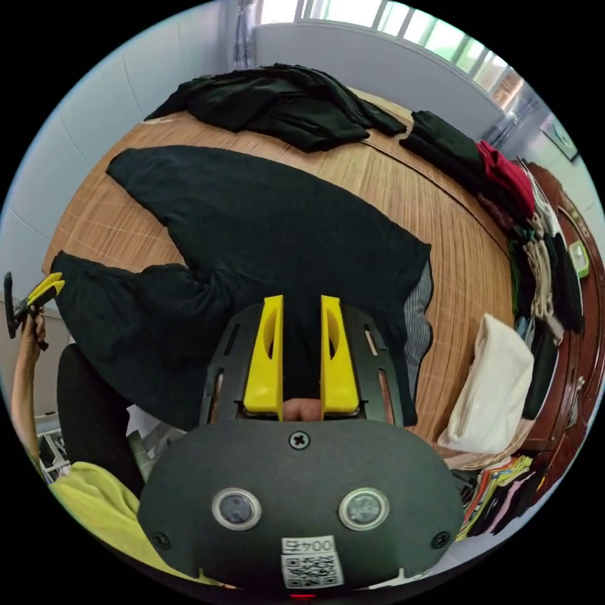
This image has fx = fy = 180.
Measure the spot at pixel (285, 163) to the spot at pixel (329, 271), straight line. (Unit: cm) Number only. -> 30.7
Tell me: the spot at pixel (160, 253) or the spot at pixel (340, 188), which is nearer the camera? -> spot at pixel (160, 253)
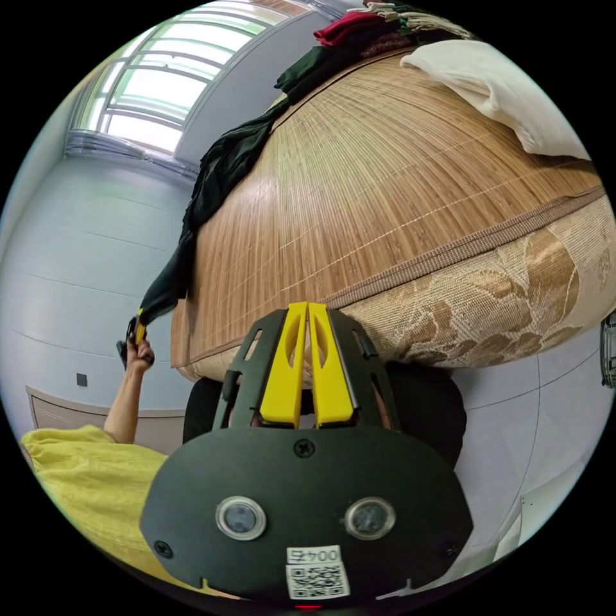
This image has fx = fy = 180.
Measure the spot at pixel (390, 197) to the spot at pixel (361, 234), straight line. (Unit: cm) Number only. -> 5.1
Tell me: the spot at pixel (155, 337) or the spot at pixel (230, 248), which is nearer the camera? -> spot at pixel (230, 248)
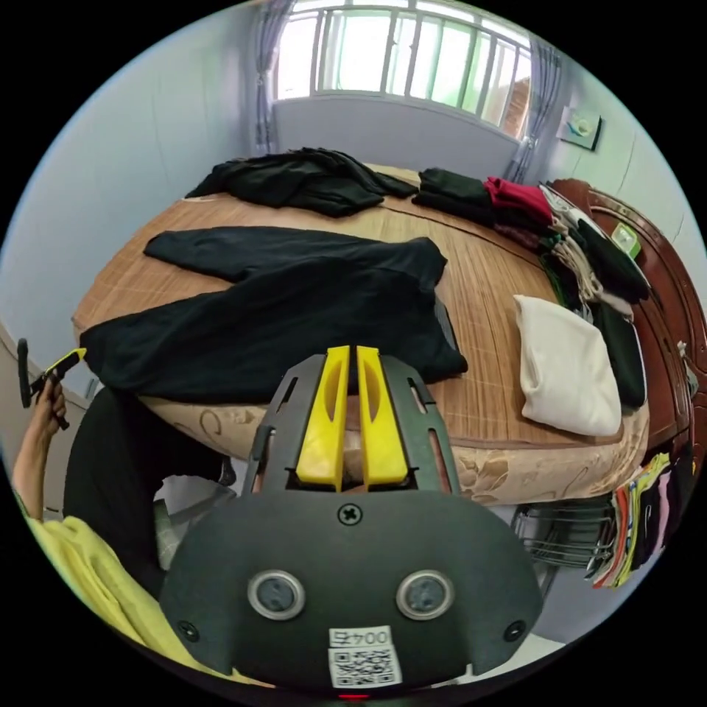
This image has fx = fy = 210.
Measure the spot at pixel (263, 381) to the spot at pixel (297, 208), straight line. (Unit: cm) Number only. -> 67.1
Tell me: the spot at pixel (471, 374) or the spot at pixel (297, 208), which is nearer the camera? -> spot at pixel (471, 374)
